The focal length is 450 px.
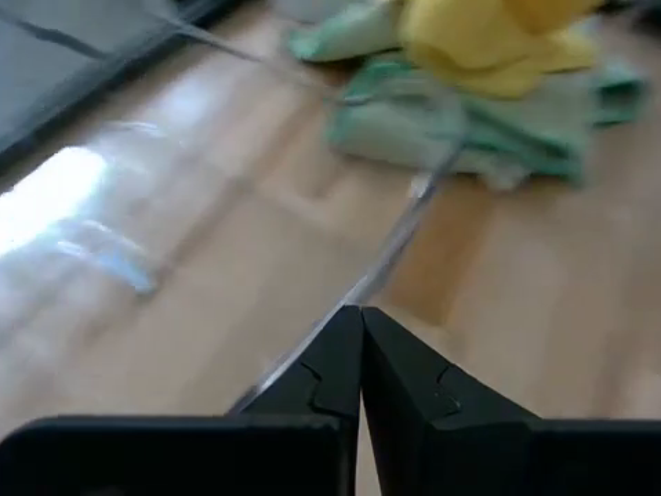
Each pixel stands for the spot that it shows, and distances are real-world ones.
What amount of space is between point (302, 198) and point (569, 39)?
213 mm

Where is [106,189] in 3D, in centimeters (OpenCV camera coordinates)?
(-14.0, -3.6, 27.7)

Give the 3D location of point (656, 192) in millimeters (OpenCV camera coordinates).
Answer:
(207, -35, 283)

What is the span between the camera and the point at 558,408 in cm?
20.0

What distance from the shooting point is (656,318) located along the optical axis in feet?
0.750

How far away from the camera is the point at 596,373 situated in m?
0.211

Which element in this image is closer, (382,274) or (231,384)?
(231,384)

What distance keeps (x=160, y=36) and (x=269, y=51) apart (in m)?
0.092

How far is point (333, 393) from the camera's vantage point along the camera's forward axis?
0.064 metres

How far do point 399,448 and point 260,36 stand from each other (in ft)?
1.286

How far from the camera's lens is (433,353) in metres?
0.078

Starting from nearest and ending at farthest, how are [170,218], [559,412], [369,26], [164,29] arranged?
[559,412]
[170,218]
[369,26]
[164,29]

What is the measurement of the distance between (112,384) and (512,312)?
0.198 m

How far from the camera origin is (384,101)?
0.954 feet

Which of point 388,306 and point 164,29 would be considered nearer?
point 388,306

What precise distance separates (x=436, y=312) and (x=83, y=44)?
370 millimetres

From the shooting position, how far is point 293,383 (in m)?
0.066

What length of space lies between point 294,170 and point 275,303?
0.099 meters

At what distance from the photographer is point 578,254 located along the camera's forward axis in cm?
25.3

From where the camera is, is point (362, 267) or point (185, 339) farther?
point (362, 267)

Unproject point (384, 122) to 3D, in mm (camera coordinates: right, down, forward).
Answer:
(34, -79, 284)

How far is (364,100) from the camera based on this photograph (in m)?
0.291

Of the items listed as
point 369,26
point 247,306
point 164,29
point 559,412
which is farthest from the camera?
point 164,29
